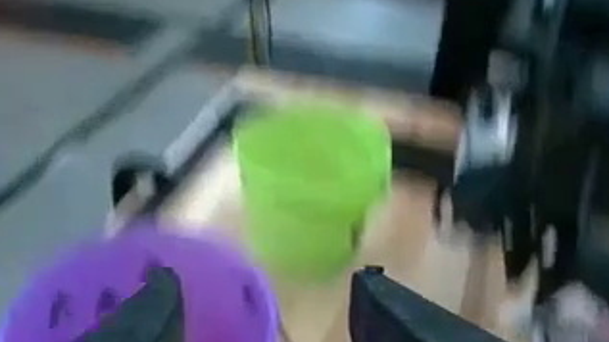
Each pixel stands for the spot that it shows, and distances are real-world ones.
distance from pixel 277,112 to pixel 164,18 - 298 centimetres
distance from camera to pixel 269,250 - 59 centimetres
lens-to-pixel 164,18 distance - 340 centimetres
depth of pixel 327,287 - 60 centimetres
